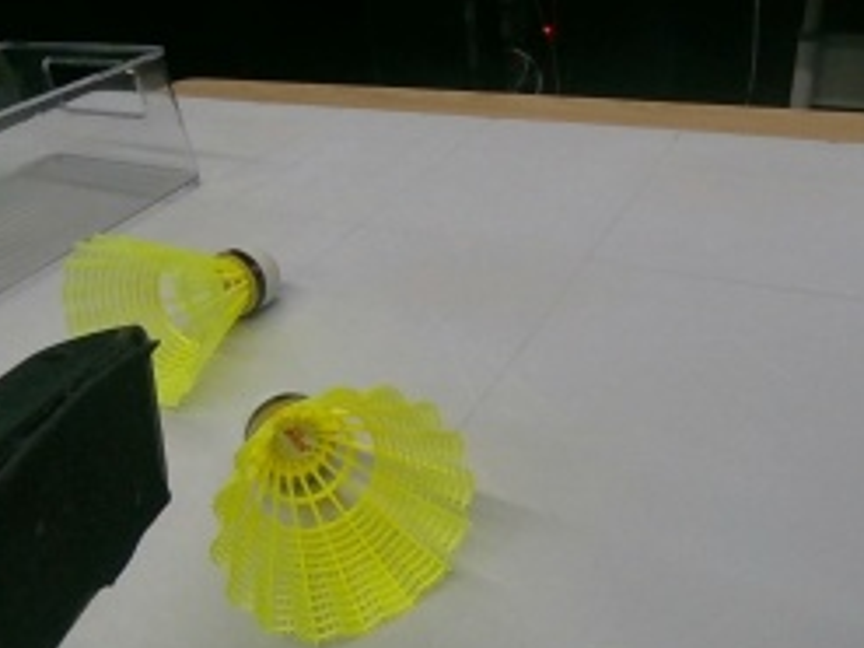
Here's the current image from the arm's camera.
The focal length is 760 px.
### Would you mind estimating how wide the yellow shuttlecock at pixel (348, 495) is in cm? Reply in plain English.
In reality, the yellow shuttlecock at pixel (348, 495) is 6.1 cm wide.

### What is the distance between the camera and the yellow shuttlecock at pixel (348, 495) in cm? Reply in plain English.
The yellow shuttlecock at pixel (348, 495) is at a depth of 21.5 cm.

